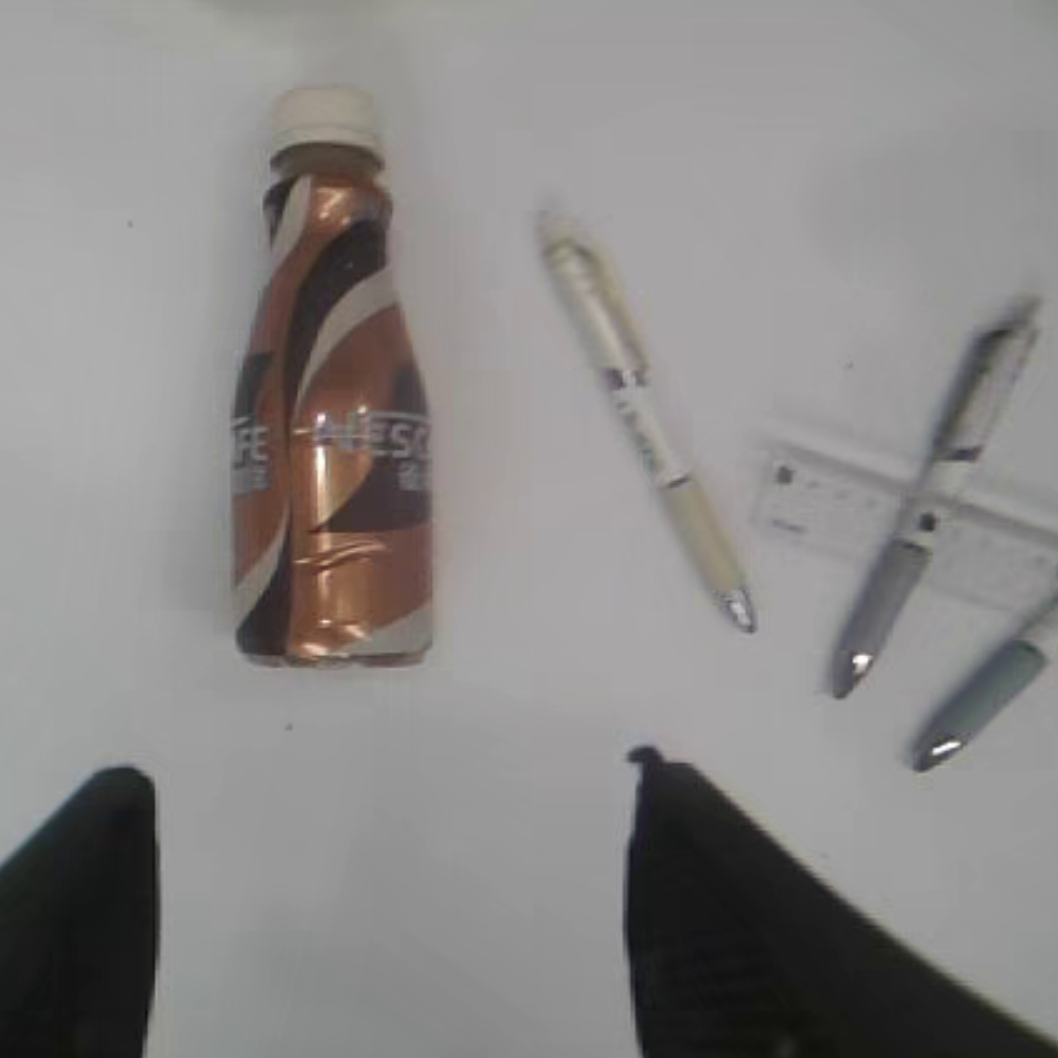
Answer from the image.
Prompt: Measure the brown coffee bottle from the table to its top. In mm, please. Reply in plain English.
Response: The brown coffee bottle rises 59 millimeters from the table.

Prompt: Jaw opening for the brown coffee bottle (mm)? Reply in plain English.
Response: The physical width of the brown coffee bottle comes out to 49 millimeters.

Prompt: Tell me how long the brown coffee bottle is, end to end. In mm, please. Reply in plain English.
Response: In real life, the brown coffee bottle is about 160 millimeters long.

